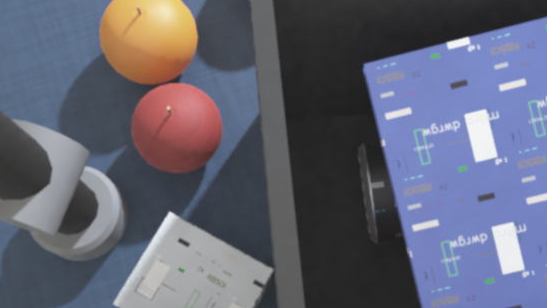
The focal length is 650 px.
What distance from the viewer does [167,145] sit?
0.47 metres

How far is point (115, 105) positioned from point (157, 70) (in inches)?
2.47

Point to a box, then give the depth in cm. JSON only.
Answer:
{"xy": [195, 289], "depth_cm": 46.5}

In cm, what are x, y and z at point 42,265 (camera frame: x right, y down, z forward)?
(-17.8, 8.6, 50.4)

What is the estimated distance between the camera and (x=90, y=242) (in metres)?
0.47

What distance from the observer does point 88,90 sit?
1.799 feet

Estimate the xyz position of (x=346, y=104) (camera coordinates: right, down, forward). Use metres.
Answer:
(0.058, -0.039, 0.511)

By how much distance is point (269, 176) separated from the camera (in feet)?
0.97

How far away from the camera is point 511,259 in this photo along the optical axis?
32.3 centimetres

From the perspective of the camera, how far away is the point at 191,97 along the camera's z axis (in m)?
0.48

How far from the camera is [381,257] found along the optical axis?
0.50 m

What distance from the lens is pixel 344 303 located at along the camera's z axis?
48.9 cm
